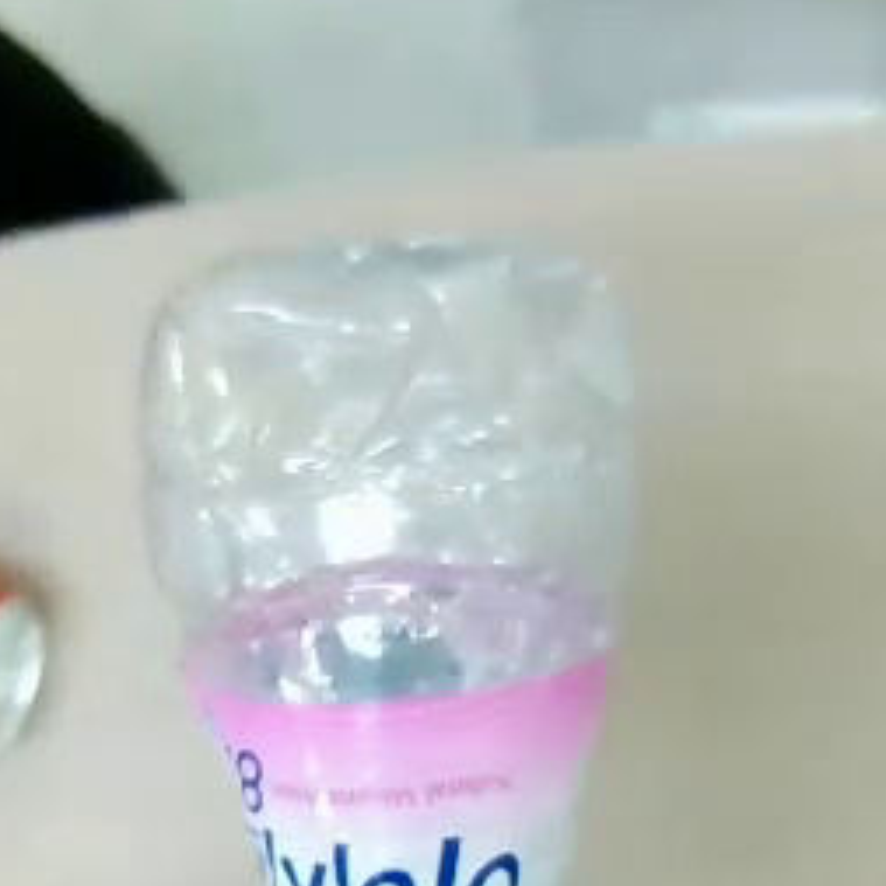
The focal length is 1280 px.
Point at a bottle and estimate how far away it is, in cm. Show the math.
Position in the image: (390, 432)
Edges: (187, 635), (611, 635)
Apparent span = 611 - 187 = 424 px
Physical span ≈ 3.6 cm
Depth = focal length · physical span / apparent span = 1280 · 3.6 / 424 = 10.9 cm
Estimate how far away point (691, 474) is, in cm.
34.3
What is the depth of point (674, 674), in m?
0.350
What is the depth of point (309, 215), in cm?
34.7
